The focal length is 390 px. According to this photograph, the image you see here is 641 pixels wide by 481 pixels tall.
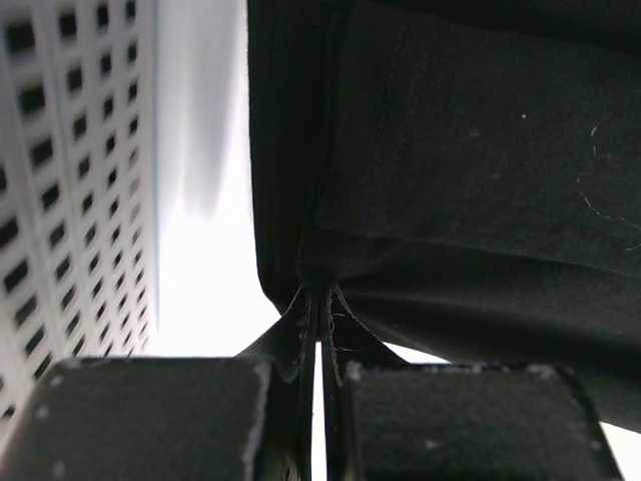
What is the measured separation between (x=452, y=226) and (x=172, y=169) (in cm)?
10.1

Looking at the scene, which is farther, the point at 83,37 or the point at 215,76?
the point at 215,76

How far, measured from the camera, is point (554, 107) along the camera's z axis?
0.107 metres

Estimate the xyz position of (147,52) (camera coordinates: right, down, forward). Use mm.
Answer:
(-51, -55, 112)

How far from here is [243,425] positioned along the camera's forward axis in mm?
32

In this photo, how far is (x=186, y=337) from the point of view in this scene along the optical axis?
0.201m

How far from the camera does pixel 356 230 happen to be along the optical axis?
130 millimetres

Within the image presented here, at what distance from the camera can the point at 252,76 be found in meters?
0.110

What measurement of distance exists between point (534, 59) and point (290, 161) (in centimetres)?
7.3

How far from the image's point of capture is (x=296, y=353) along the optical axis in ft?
0.269

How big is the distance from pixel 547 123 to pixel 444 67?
0.110ft

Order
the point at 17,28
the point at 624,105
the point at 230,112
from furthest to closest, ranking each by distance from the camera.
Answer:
the point at 230,112 > the point at 624,105 > the point at 17,28

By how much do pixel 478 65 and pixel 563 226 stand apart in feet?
0.183

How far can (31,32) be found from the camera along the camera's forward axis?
0.066m

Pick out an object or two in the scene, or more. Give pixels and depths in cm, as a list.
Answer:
- cloth [471, 150]: 11.5 cm

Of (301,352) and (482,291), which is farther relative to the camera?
(482,291)

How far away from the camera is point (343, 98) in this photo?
4.37 inches

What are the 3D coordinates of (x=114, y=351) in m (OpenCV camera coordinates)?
(-0.076, 0.039, 0.141)
